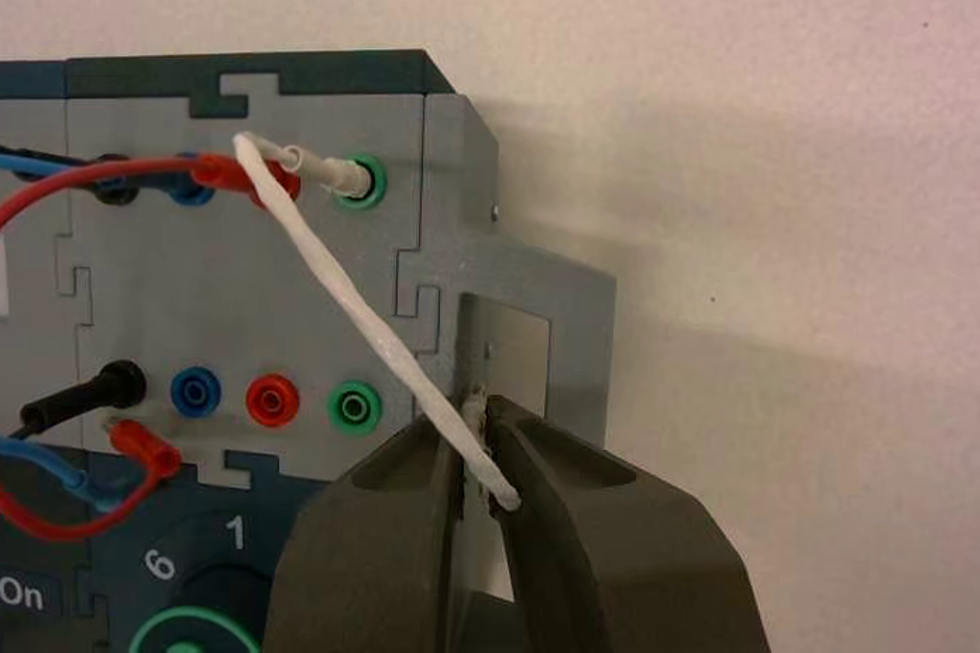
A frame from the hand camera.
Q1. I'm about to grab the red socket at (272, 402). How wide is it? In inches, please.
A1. 0.6in

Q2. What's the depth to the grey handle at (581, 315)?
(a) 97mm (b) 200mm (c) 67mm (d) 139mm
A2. (d) 139mm

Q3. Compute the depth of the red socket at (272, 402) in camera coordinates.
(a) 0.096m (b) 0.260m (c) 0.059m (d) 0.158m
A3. (d) 0.158m

